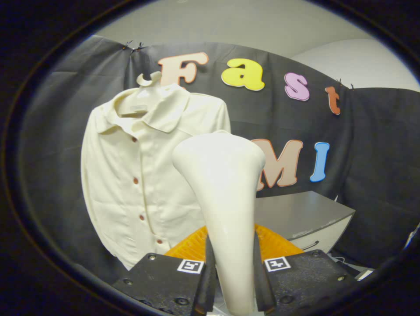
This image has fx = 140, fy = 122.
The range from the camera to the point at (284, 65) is 630 mm.
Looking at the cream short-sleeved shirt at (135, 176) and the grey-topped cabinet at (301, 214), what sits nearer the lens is the cream short-sleeved shirt.
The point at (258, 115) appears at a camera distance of 669 mm.
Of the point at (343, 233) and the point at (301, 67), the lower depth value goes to the point at (343, 233).
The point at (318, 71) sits 644 mm from the camera.
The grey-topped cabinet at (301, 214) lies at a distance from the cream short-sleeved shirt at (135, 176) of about 543 mm.
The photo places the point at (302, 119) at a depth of 690 mm.
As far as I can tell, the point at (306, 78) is 649 mm from the camera.
